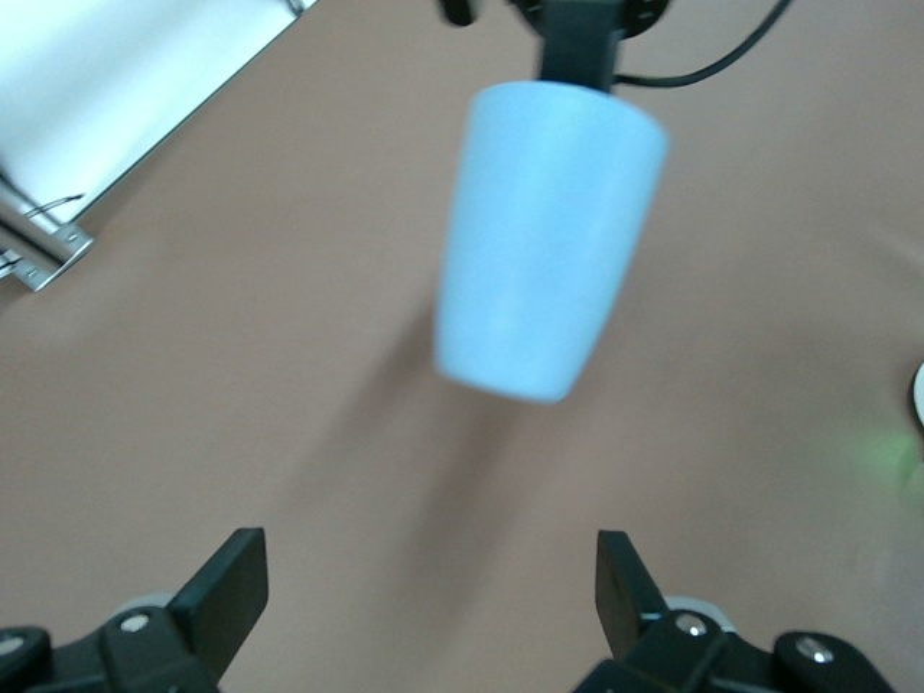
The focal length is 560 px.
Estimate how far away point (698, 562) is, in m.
0.601
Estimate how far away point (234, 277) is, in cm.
64.6
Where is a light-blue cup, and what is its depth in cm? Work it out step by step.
Pixel: (559, 166)
Opposite edges: (495, 391), (580, 86)
Size in pixels = √((580 - 495)² + (391 - 86)²) = 317 px
Actual size ≈ 14.5 cm
Distance = focal length · actual size / size in pixels = 560 · 14.5 / 317 = 25.6 cm
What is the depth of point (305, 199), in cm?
67.8
